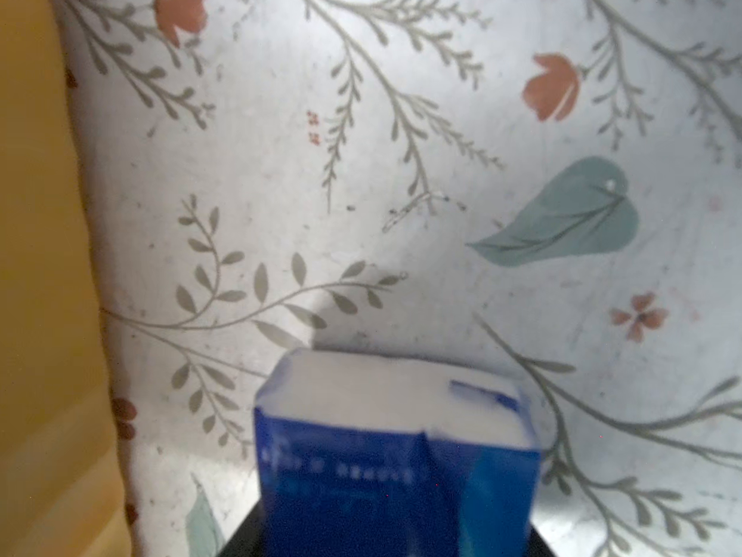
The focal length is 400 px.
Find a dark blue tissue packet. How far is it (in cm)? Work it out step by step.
Pixel: (393, 472)
Edges: (260, 496), (532, 496)
Apparent size = 532 − 260 = 272 px
Real size ≈ 4.6 cm
Distance = focal length × real size ÷ apparent size = 400 × 4.6 ÷ 272 = 6.8 cm
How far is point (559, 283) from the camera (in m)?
0.089
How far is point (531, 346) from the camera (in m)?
0.093
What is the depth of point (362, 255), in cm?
9.1
